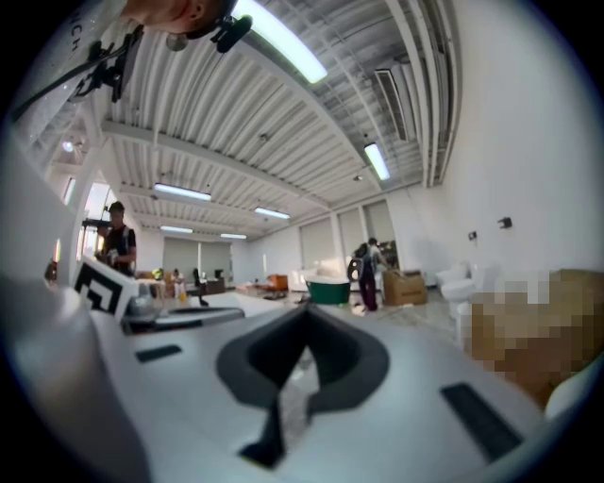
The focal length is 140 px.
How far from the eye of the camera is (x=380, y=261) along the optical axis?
2.623m

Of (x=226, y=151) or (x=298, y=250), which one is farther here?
(x=298, y=250)

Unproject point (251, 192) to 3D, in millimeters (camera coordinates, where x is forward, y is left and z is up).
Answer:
(3488, 1437, 1157)

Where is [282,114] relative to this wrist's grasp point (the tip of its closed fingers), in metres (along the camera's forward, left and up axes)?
(1.459, 0.317, 1.723)

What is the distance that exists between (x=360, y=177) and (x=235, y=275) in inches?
243.93

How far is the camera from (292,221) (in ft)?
18.543

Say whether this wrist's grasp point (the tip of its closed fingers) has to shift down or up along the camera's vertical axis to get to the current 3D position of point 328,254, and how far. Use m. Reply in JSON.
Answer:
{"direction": "down", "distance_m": 0.554}

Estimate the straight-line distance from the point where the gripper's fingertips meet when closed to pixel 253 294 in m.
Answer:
5.613

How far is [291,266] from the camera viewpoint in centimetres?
561.1

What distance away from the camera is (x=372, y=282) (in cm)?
234.6

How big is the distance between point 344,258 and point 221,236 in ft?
18.516

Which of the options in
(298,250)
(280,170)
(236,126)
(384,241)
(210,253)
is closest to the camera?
(236,126)

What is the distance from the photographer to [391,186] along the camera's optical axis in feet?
11.167

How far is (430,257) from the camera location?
278.6cm

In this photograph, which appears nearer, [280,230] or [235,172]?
[235,172]

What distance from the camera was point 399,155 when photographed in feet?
7.786

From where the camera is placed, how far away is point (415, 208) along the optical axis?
311.1 centimetres

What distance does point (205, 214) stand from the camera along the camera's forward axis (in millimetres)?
4367

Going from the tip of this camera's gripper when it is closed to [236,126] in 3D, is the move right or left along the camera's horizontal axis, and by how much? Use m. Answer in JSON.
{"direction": "left", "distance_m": 1.013}

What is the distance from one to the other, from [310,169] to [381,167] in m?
1.435

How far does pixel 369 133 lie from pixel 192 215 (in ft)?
18.763

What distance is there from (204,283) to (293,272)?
113.42 inches

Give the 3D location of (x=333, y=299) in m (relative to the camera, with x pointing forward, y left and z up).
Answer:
(3.072, -0.626, -1.440)

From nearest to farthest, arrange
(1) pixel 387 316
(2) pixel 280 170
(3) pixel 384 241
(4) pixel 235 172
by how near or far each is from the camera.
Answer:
(1) pixel 387 316
(4) pixel 235 172
(2) pixel 280 170
(3) pixel 384 241

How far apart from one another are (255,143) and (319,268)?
431.4cm

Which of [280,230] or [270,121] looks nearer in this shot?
[270,121]

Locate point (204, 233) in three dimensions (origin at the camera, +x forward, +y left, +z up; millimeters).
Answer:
(5868, 4830, 166)
